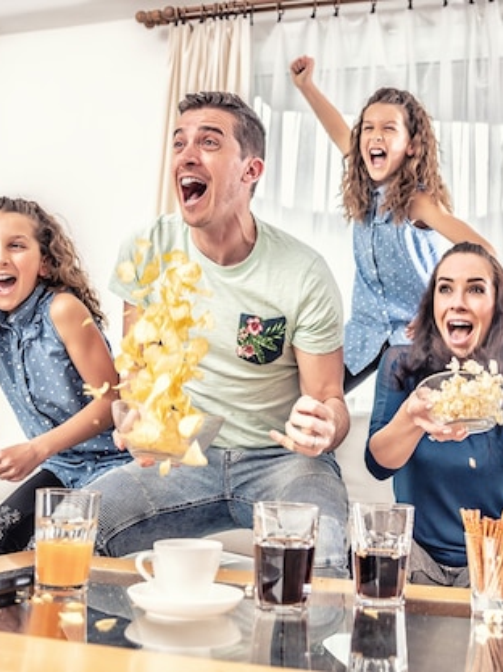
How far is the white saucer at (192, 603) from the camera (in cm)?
95.8
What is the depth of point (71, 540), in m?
1.095
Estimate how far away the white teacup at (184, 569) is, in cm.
100.3
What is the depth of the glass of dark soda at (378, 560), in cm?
107.3
